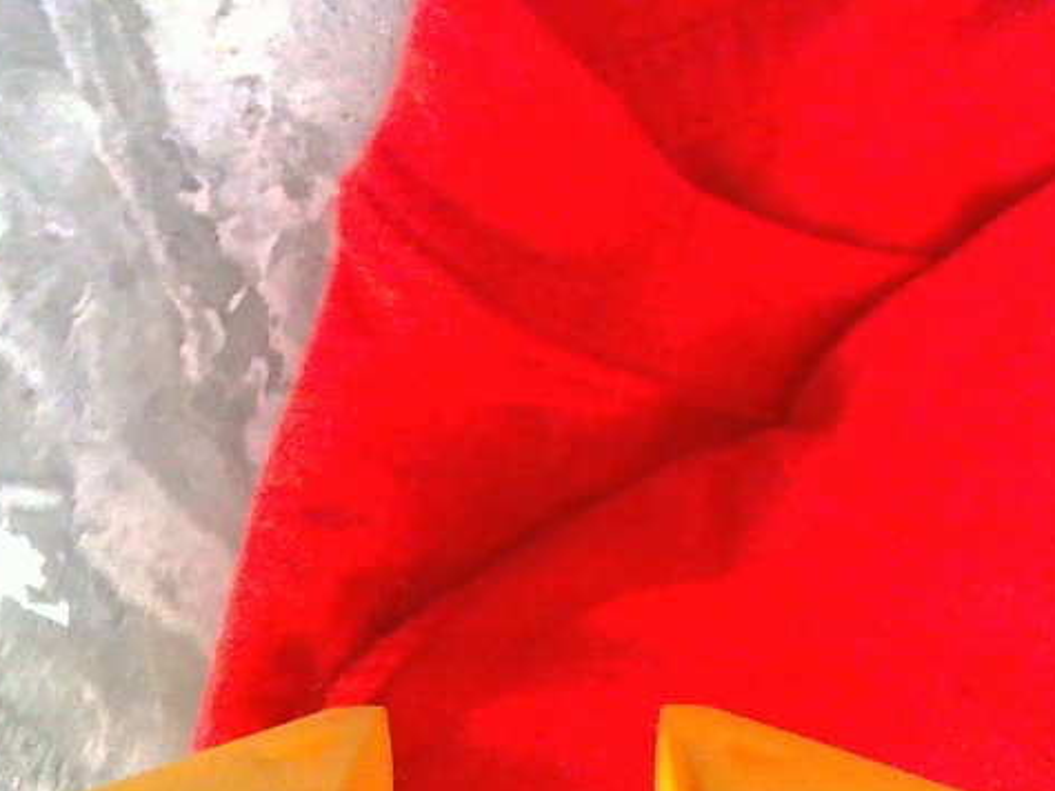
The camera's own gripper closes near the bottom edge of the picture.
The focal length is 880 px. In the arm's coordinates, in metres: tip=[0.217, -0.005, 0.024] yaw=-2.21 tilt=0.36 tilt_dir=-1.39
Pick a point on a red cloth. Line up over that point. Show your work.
Red cloth: pixel (758, 369)
Where the gripper would land: (503, 711)
Gap right in the image ≈ 0.031 m
Gap up in the image ≈ 0.039 m
Image right, in the arm's axes = (cos(yaw), sin(yaw)) = (cos(-2.21), sin(-2.21)) = (-0.597, -0.803)
Image up, in the arm's axes = (-sin(yaw), cos(yaw)) = (0.803, -0.597)
Move = gap right * image right + gap up * image up = 0.031 * (-0.597, -0.803) + 0.039 * (0.803, -0.597) = (0.013, -0.048) m
Goal = tip + move = (0.217, -0.005) + (0.013, -0.048) = (0.230, -0.053) m
Length of the move = sqrt(0.013^2 + (-0.048)^2) = 0.050 m
Lined up before the move (within 0.02 m)? 0.050 >= 0.02, so no
